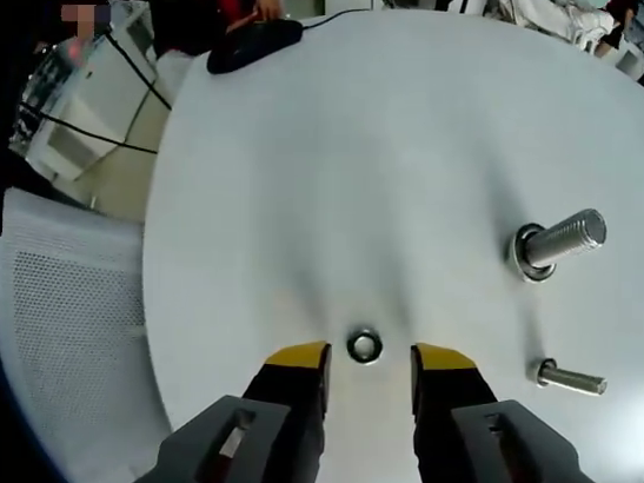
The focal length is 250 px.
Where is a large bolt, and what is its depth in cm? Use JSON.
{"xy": [557, 243], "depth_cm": 9.2}
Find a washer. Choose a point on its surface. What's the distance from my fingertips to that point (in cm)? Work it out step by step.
Where the fingertips would meet: pixel (367, 351), depth ≈ 12.5 cm
Washer: pixel (364, 346), depth ≈ 12.6 cm
Forward = object depth - fingertip depth = 12.6 - 12.5 = 0.1 cm
Right of the fingertips ≈ -0.2 cm
Down from the fingertips ≈ -0.3 cm
Total distance = √(forward² + right² + down²) = √(0.1² + (-0.2)² + (-0.3)²) = 0.4 cm
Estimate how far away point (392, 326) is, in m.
0.129
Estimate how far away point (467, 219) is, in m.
0.144
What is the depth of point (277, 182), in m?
0.155
